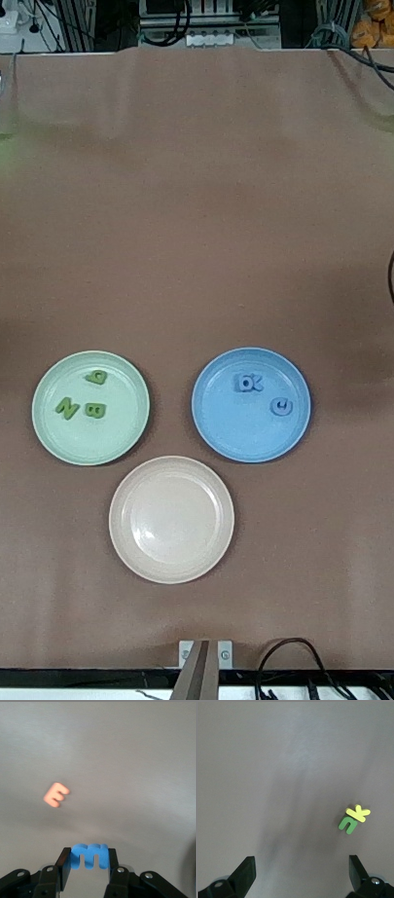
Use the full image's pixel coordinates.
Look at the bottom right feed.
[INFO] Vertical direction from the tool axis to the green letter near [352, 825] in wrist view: Up
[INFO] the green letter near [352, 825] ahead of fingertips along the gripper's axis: 0.083m
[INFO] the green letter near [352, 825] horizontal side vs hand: Right
